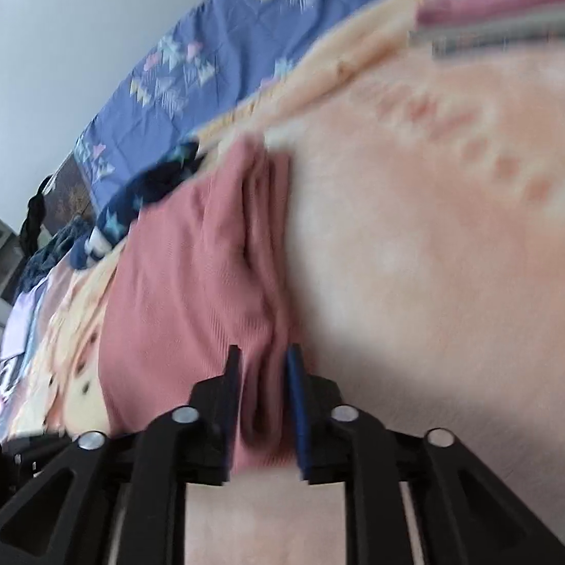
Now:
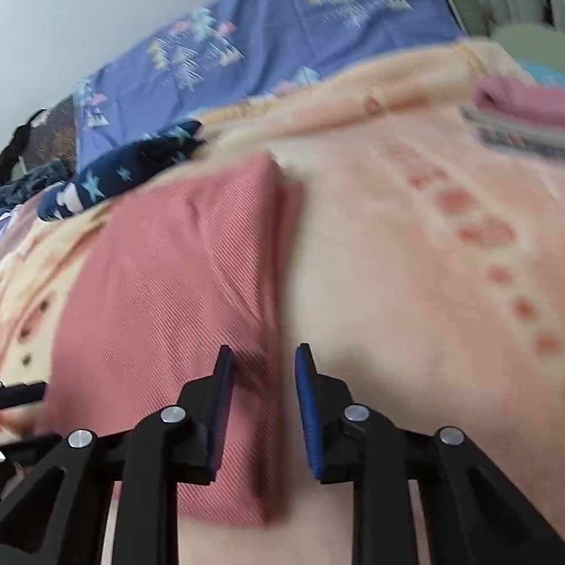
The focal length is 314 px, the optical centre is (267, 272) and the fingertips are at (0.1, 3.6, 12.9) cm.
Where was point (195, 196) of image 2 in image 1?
[201, 192]
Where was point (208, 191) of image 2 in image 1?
[210, 184]
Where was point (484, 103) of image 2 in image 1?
[429, 22]
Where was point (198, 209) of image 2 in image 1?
[203, 206]
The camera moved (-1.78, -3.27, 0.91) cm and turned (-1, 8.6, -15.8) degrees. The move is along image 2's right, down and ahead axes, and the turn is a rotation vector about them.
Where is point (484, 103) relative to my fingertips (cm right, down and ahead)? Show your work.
Match in image 1: (429, 22)
Lens distortion: too large to triangulate
Estimated depth ≈ 17.3 cm
Right of the camera ≈ 16.9 cm
Down from the camera ≈ -13.1 cm
From the fingertips = (right, down, depth) - fingertips = (16.9, -13.1, 17.3) - (0.1, 3.6, 12.9) = (16.8, -16.7, 4.4) cm
Would closing now pinch that exact spot? no
